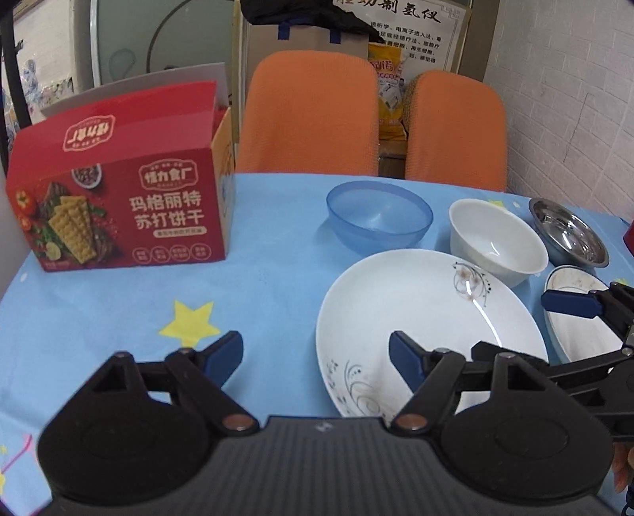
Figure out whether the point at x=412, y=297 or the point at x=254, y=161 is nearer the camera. point at x=412, y=297
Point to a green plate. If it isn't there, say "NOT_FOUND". NOT_FOUND
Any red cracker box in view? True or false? true
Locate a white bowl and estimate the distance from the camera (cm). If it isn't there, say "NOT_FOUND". x=497, y=240, 29.2 cm
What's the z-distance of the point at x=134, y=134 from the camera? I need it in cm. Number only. 16.9
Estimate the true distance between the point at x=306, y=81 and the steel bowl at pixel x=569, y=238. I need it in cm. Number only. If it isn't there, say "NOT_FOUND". 68.0
